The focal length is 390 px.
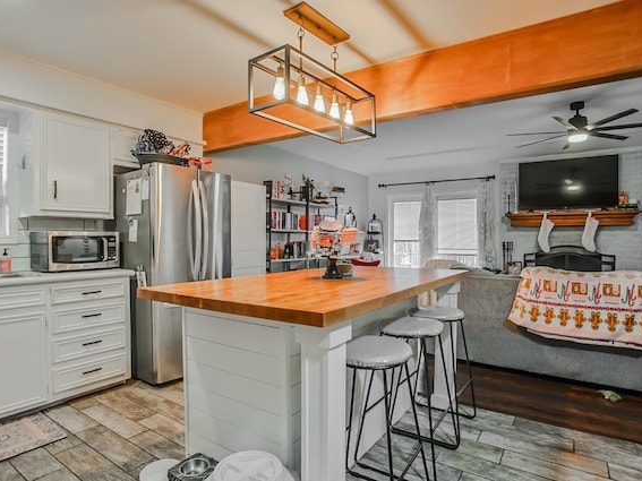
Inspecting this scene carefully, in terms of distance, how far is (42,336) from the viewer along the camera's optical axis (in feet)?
8.97

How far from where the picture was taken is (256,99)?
146 inches

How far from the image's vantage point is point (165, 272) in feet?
10.5

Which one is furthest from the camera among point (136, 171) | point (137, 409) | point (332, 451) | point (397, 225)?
point (397, 225)

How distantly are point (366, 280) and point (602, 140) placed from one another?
209 inches

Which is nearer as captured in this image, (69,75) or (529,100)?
(69,75)

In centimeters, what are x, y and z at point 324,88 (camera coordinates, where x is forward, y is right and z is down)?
(326, 3, -125)

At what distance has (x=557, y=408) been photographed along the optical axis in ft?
8.96

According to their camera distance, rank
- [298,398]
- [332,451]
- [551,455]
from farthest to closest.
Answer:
[551,455] > [298,398] > [332,451]

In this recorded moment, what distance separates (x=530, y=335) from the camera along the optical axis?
3.27 metres

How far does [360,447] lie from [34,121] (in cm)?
322

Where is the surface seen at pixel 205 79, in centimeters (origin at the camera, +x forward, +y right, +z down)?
(329, -96, -134)

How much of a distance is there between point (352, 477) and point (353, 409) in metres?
0.32

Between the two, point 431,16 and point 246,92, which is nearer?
point 431,16

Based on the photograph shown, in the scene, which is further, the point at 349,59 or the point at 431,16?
the point at 349,59

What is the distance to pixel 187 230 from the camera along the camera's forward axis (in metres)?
3.31

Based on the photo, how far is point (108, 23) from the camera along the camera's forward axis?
2442 mm

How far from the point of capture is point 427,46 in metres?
2.73

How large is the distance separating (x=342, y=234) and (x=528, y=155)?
571cm

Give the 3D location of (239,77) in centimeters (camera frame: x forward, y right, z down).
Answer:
(326, -67, -134)

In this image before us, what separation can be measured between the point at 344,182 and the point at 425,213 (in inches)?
66.4

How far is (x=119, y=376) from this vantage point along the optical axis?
124 inches

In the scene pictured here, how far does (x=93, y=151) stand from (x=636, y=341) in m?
4.42
